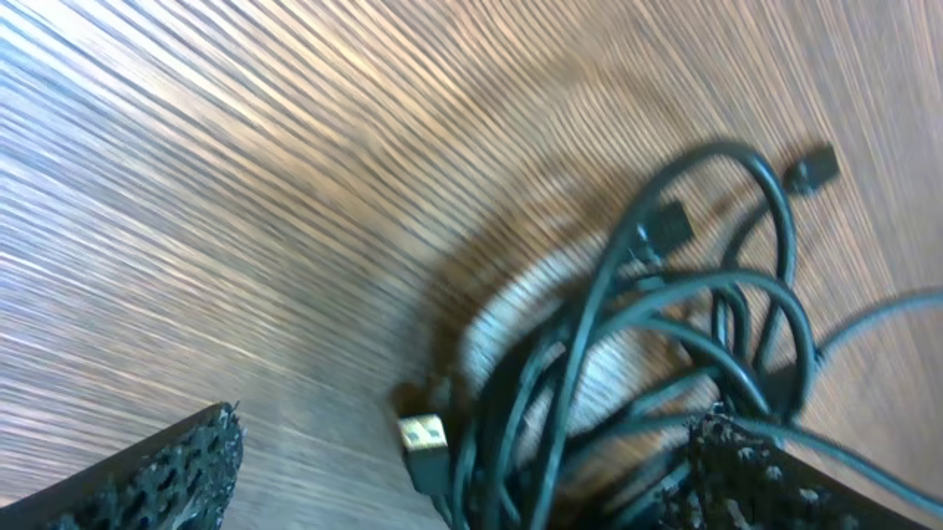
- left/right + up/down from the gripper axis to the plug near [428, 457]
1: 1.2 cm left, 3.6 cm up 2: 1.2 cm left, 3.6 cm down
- 2
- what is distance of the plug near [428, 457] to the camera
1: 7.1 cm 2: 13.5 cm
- 2
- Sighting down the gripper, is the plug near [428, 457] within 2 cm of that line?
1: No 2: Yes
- 1
